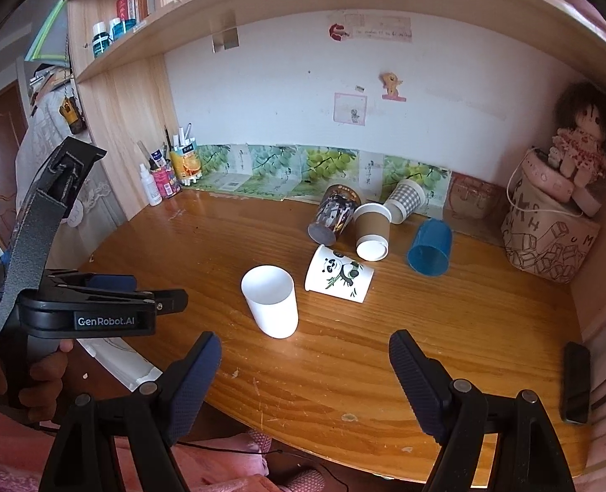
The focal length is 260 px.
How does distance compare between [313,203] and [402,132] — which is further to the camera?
[313,203]

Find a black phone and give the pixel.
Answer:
[576, 382]

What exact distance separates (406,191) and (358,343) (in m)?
0.33

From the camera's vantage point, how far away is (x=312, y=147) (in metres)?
0.60

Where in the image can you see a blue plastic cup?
(429, 246)

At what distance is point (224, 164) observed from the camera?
746mm

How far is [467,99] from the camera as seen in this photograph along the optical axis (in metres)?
0.37

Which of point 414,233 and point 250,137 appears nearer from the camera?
point 414,233

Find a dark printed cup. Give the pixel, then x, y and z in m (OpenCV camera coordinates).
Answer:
[333, 213], at (0.052, -0.056, 0.446)

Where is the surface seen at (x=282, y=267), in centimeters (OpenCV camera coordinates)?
(-3.5, 3.7, 44.2)

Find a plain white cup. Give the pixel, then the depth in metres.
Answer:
(271, 301), 0.296 metres

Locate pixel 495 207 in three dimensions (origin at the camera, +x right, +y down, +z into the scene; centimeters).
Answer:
(44.7, -10.0, 47.3)

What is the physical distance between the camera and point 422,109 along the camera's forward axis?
1.413 feet

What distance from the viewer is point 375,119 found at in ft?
1.61

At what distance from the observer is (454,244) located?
45.4 centimetres

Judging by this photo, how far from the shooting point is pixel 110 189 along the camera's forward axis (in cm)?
56.0

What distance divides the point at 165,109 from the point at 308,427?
85.9 cm

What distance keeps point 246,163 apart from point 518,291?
0.74m

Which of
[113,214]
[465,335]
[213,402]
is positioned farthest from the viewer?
[113,214]

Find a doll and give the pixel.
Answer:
(581, 149)

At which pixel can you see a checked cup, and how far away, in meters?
(405, 200), 0.481 meters

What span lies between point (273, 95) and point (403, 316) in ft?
1.81

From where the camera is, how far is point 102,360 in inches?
27.18
